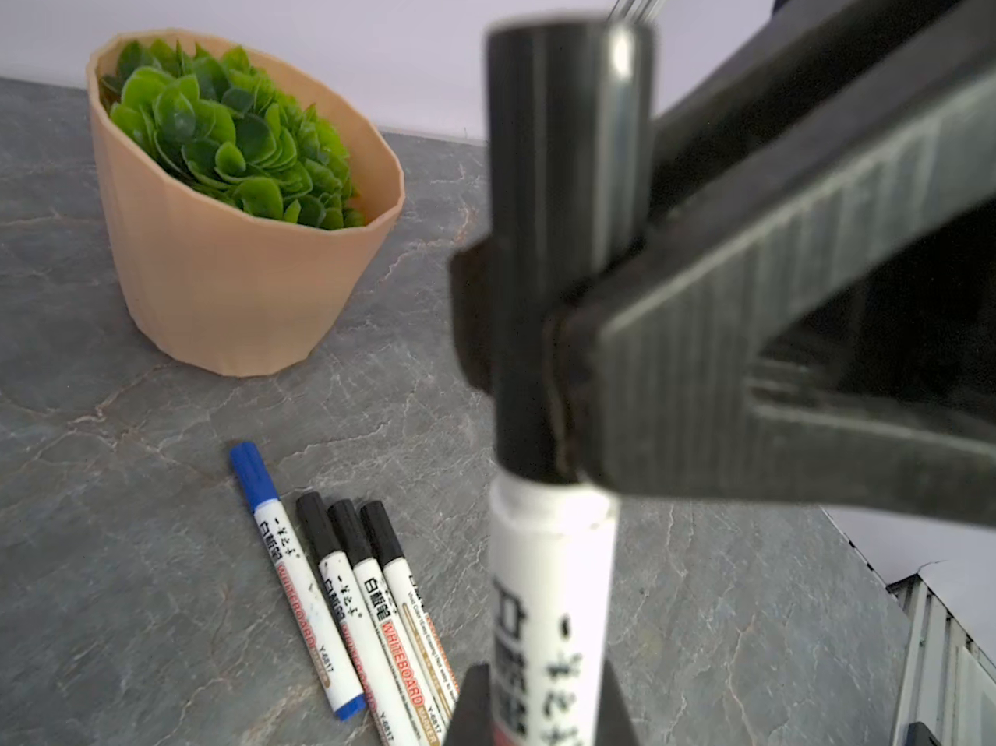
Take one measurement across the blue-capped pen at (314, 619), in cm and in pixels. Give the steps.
True span ≈ 13.8 cm
Edges: (241, 442), (354, 716)
Span in pixels = √((354 − 241)² + (716 − 442)²) = 296 px
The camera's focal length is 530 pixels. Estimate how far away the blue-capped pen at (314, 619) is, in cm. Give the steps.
Depth = focal length × true span ÷ span in pixels = 530 × 13.8 ÷ 296 = 24.7 cm
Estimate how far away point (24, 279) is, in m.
0.276
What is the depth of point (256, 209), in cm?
24.1
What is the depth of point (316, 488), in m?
0.297
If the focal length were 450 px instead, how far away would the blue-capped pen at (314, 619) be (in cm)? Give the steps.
Depth = focal length × true span ÷ span in pixels = 450 × 13.8 ÷ 296 = 21.0 cm
